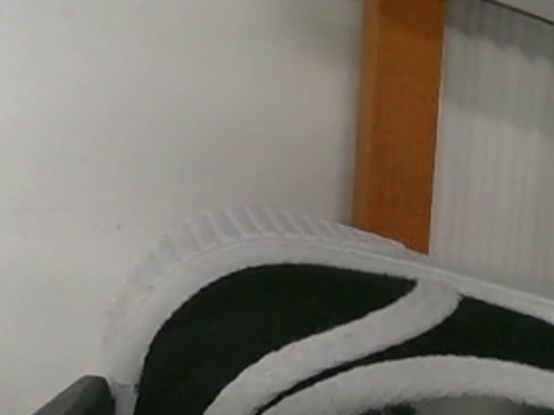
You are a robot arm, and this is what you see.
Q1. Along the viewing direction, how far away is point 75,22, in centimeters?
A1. About 19.0 cm from the camera.

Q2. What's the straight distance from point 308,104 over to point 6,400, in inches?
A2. Just about 4.5 in.

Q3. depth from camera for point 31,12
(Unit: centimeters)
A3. Looks like 18.7 cm.

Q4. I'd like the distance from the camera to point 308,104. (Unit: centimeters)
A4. Maybe 21.2 cm.

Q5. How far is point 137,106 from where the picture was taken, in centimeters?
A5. I'd estimate 19.7 cm.

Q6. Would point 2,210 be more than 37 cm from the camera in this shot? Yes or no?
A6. No.

